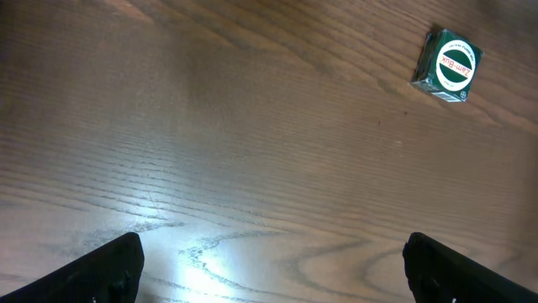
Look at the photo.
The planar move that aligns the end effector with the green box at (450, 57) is 20.4 cm right and 3.4 cm up.
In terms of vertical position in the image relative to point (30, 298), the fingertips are further up.
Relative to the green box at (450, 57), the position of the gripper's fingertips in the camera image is lower.
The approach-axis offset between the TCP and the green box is 25.2 cm.
